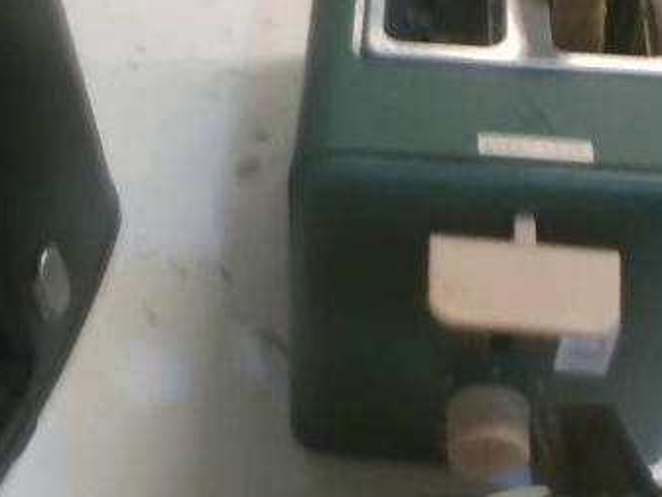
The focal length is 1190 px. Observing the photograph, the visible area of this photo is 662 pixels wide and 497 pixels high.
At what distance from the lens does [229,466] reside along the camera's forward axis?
0.425 m

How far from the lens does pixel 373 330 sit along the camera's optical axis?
35.9cm

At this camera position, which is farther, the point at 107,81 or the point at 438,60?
the point at 107,81

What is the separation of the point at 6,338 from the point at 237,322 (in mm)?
91

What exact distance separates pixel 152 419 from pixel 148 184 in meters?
0.115

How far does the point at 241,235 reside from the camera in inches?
19.38

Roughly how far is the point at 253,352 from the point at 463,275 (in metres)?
0.169

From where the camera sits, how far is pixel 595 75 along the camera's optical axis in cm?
32.6

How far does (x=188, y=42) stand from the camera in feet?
1.855

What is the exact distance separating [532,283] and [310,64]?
9.1 cm

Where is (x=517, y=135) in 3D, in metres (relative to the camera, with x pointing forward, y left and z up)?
(0.313, -0.049, 0.030)

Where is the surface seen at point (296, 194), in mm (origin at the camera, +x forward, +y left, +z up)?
(319, 9, 15)

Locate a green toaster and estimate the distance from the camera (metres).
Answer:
(527,198), 0.309 metres

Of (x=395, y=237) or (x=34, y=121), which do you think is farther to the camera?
(x=34, y=121)

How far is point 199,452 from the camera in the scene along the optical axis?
0.429 meters

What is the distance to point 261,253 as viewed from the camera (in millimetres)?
487

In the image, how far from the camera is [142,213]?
499 mm

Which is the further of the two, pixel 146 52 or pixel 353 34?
pixel 146 52
